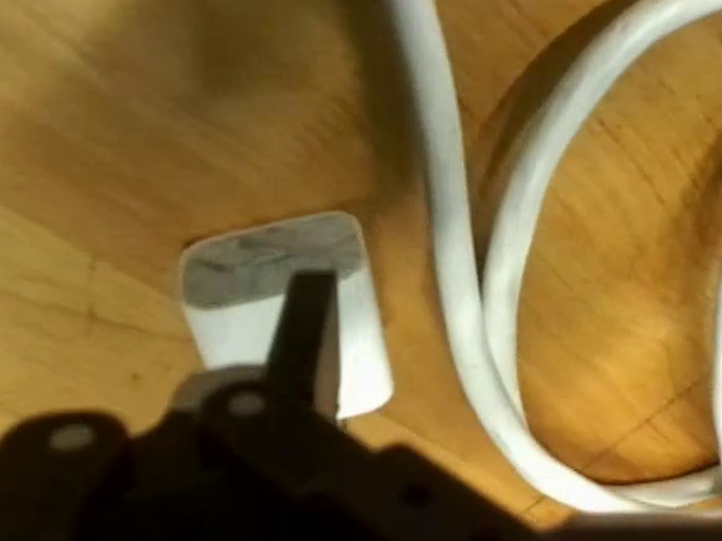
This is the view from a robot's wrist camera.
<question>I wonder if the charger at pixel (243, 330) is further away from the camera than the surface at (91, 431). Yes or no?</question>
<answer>yes</answer>
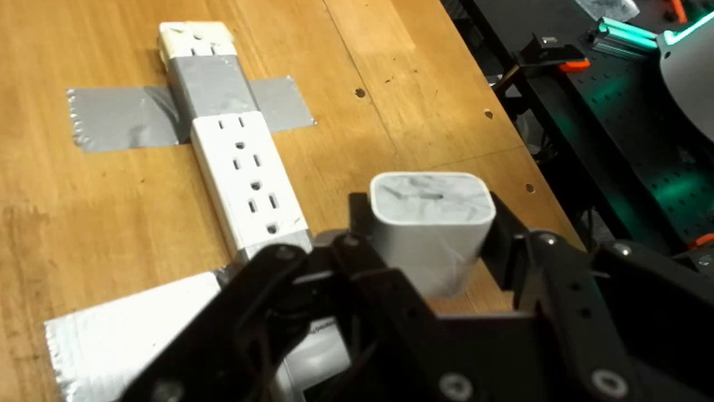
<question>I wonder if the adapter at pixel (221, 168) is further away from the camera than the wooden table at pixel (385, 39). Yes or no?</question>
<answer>no</answer>
